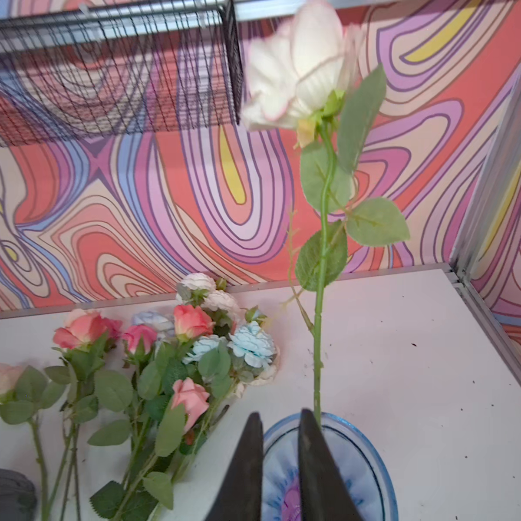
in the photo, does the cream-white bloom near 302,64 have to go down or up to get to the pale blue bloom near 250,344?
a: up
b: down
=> b
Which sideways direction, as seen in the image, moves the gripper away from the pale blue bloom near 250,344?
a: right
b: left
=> a
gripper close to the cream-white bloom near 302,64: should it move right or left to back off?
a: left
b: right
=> a
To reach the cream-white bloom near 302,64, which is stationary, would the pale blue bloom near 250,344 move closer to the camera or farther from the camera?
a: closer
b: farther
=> a
